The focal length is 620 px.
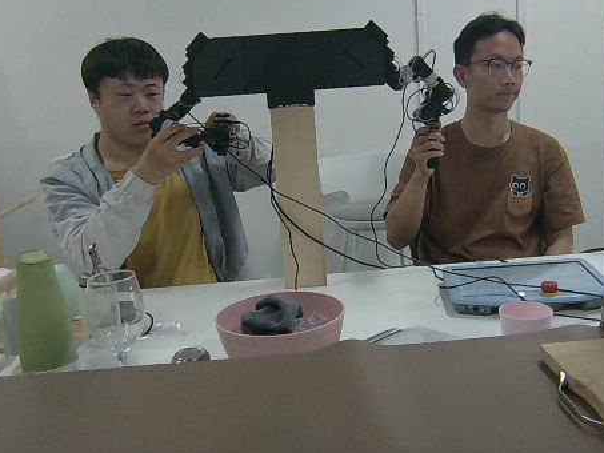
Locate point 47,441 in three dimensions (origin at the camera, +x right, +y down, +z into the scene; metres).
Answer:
(-0.245, 0.208, 0.611)

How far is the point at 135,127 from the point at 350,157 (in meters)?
1.204

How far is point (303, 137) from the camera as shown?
4.287 ft

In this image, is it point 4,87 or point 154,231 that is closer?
point 154,231

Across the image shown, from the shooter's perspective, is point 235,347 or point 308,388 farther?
point 235,347

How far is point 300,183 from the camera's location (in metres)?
1.324

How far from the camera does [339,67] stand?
1273 mm

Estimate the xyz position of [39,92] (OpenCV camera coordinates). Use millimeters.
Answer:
(-1063, -544, 2544)

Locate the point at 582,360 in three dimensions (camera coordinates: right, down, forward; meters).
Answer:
(0.293, 0.140, 0.641)

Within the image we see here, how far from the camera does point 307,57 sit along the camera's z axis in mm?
1268

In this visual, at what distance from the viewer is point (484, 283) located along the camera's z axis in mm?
1191

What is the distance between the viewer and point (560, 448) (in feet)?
1.720

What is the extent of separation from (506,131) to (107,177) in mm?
1029

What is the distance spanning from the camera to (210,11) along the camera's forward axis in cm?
250.7

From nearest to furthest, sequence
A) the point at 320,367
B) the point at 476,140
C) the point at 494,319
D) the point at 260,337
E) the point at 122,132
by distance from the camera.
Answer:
the point at 320,367 < the point at 260,337 < the point at 494,319 < the point at 122,132 < the point at 476,140

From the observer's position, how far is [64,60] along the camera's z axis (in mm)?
2524

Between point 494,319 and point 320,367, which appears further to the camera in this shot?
point 494,319

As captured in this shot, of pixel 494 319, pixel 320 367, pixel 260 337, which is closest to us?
pixel 320 367

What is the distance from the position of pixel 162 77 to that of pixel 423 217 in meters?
0.831

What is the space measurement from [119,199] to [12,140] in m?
1.559

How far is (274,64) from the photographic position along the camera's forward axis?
1.273 m

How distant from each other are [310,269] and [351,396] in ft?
2.347

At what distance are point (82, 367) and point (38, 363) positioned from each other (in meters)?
0.056
